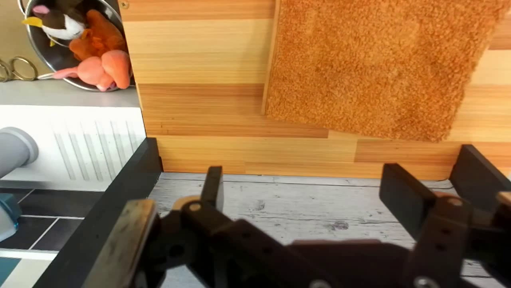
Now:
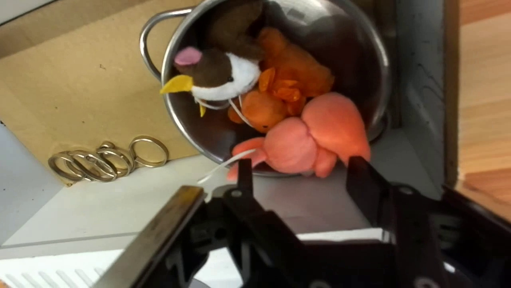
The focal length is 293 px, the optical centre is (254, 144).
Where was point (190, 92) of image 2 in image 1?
[41, 28]
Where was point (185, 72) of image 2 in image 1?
[37, 16]
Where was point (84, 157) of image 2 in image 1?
out of view
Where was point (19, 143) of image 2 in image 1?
out of view
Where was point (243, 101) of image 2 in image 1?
[72, 41]
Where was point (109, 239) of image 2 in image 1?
out of view
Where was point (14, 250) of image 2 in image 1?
out of view
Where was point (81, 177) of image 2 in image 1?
out of view
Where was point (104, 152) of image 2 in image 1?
out of view
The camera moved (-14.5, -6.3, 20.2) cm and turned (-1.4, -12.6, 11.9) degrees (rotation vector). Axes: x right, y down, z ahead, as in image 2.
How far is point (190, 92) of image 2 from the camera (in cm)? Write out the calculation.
Same point in image 1: (41, 28)
Lens distortion: small
Without the rotation = (41, 28) rotated by (1.4, 12.6, -11.9) degrees = (109, 70)
Shift in x = 109 - 190 = -81 px
Pixels from centre = 109 - 254 = -145 px
Depth = (focal length * move right - pixels from centre * move ahead) / shift = (293 * (-14.5) - (-145) * 20.2) / (-81) = (-4248.5 - (-2929)) / (-81) = -1319.5 / (-81) = 16.3 cm
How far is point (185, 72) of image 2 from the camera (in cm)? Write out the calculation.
Same point in image 1: (37, 16)
Lens distortion: small
Without the rotation = (37, 16) rotated by (1.4, 12.6, -11.9) degrees = (104, 60)
Shift in x = 104 - 185 = -81 px
Pixels from centre = 104 - 254 = -150 px
Depth = (focal length * move right - pixels from centre * move ahead) / shift = (293 * (-14.5) - (-150) * 20.2) / (-81) = (-4248.5 - (-3030)) / (-81) = -1218.5 / (-81) = 15.0 cm
